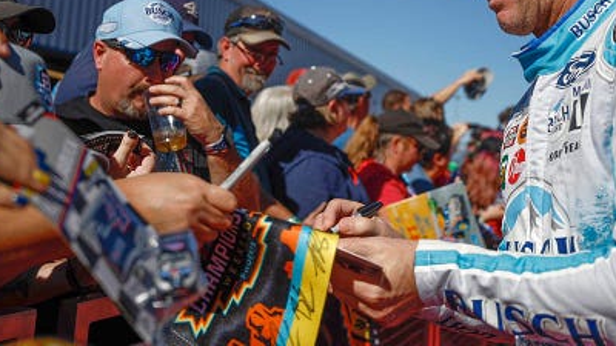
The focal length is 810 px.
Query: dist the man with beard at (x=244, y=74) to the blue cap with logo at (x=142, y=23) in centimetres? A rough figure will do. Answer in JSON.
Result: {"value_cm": 58}
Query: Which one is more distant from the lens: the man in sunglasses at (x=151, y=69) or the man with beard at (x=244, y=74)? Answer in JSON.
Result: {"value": "man with beard"}
